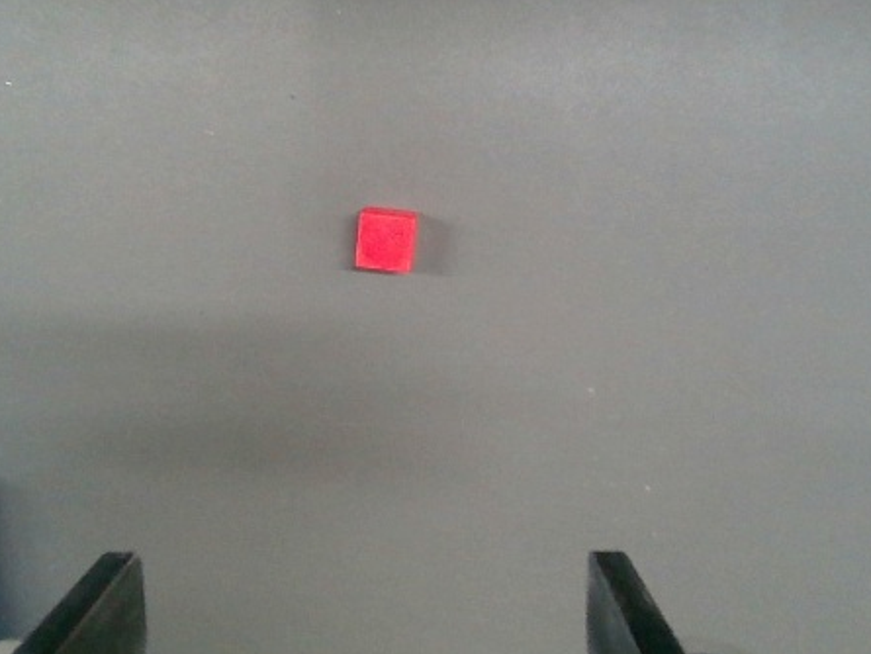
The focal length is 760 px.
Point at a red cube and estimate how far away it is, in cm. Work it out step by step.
Position in the image: (384, 230)
Endpoints: (383, 270), (389, 210)
Span in the image = √((389 - 383)² + (270 - 210)²) = 60 px
Actual span ≈ 4.0 cm
Depth = focal length × actual span / span in the image = 760 × 4.0 / 60 = 50.7 cm
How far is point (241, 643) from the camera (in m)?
0.610
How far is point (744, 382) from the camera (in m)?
0.532
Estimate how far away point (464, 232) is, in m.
0.520
